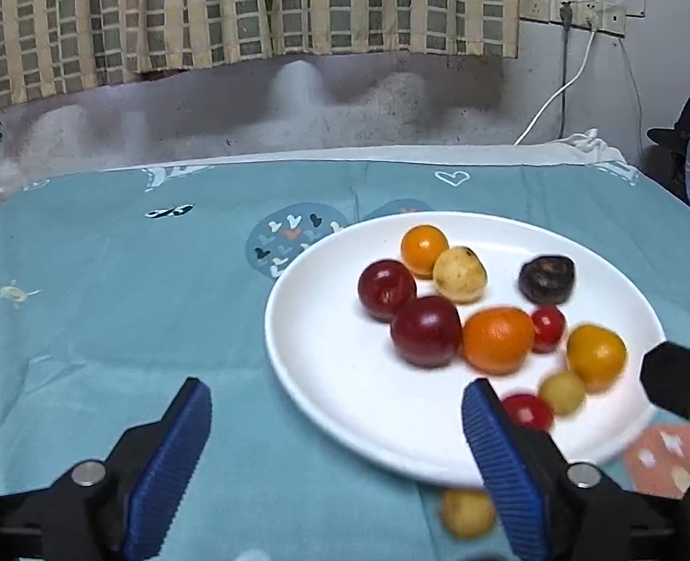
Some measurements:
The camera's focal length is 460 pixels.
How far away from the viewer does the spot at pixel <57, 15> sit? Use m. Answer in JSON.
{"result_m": 0.695}
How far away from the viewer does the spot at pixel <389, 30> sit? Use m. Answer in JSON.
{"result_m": 0.879}
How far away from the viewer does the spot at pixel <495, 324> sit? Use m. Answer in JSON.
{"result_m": 0.248}
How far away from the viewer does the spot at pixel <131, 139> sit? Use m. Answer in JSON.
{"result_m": 0.992}
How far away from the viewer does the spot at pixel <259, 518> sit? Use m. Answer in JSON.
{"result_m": 0.192}
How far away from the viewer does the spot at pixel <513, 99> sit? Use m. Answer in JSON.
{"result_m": 1.031}
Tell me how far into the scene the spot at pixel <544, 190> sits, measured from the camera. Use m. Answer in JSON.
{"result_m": 0.477}
